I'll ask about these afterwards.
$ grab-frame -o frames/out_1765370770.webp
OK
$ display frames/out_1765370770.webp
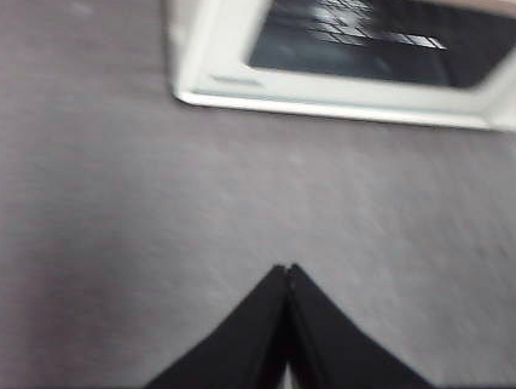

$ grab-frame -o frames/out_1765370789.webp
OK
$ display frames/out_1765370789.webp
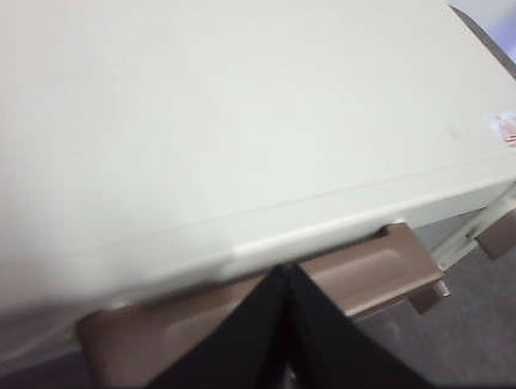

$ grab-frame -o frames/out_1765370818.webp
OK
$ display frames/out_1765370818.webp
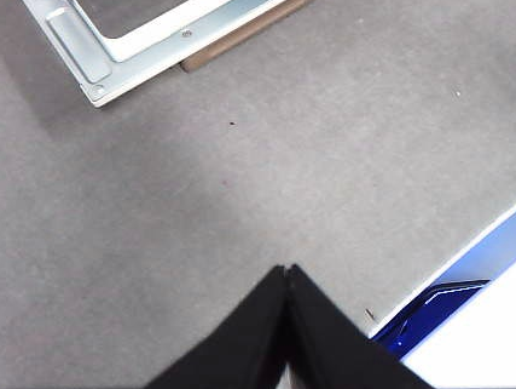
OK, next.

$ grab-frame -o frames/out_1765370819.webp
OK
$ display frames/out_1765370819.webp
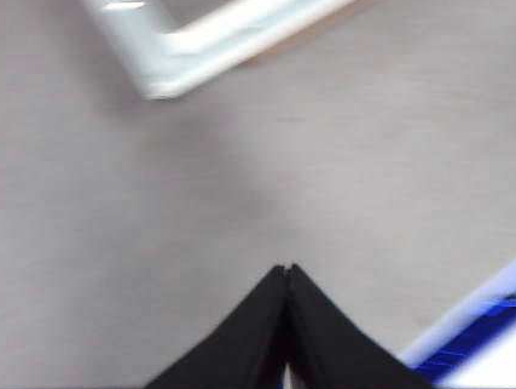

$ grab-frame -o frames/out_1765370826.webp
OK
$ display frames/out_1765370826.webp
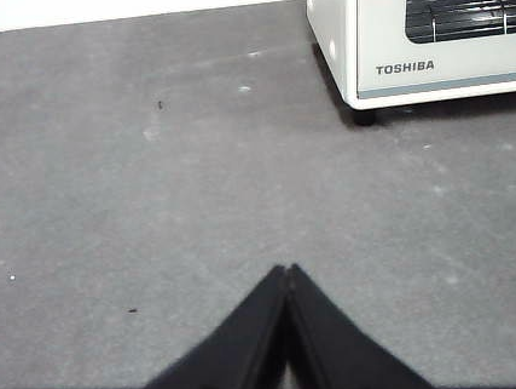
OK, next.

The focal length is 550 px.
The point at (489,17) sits three hundred sixty-three millimetres from the camera.
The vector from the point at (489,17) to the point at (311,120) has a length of one hundred fifty millimetres.
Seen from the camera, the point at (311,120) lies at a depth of four hundred forty millimetres.
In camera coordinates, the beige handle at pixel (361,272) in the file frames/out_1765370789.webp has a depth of one hundred ninety-nine millimetres.
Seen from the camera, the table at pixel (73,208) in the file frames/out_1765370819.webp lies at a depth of four hundred twenty-two millimetres.
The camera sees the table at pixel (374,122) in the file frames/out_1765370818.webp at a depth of four hundred twenty-seven millimetres.
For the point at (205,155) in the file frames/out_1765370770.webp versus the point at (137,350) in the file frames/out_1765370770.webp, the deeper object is the point at (205,155) in the file frames/out_1765370770.webp.
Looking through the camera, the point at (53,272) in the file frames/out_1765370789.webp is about one hundred forty-two millimetres away.
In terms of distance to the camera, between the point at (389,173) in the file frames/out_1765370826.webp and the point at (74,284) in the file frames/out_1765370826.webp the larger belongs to the point at (389,173) in the file frames/out_1765370826.webp.
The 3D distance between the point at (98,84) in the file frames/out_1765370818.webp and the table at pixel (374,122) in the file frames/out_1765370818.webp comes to two hundred eight millimetres.
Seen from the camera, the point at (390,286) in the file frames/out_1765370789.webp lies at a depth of two hundred one millimetres.
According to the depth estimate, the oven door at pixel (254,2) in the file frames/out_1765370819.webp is four hundred fourteen millimetres from the camera.
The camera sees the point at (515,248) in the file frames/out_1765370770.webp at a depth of four hundred ninety-seven millimetres.
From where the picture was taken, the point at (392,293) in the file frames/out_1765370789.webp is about two hundred millimetres away.
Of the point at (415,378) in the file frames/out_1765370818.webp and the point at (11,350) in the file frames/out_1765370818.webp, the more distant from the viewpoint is the point at (11,350) in the file frames/out_1765370818.webp.
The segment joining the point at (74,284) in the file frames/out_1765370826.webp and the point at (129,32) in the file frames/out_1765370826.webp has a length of four hundred seventeen millimetres.
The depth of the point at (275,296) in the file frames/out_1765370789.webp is one hundred twelve millimetres.
